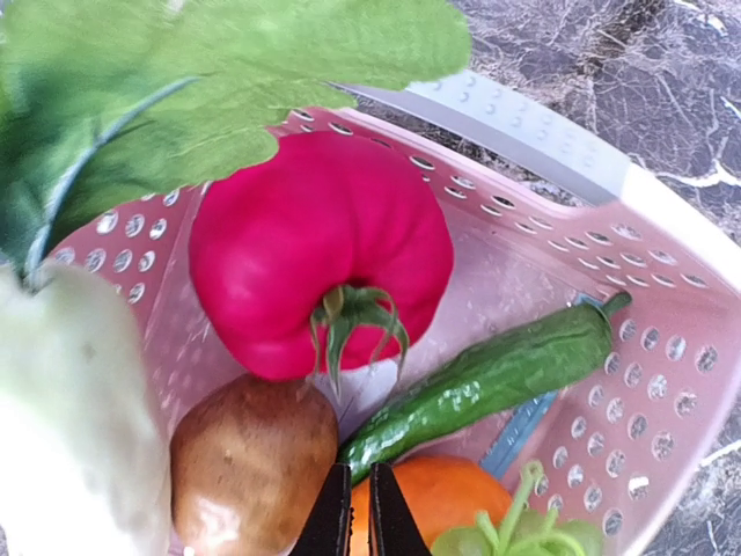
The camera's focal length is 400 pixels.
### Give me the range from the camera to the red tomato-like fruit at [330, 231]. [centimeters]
9.0

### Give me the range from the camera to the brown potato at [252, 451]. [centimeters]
12.0

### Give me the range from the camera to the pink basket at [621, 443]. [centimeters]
11.1

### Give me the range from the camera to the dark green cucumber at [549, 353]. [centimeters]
13.0

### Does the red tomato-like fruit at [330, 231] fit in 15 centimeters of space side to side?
Yes.

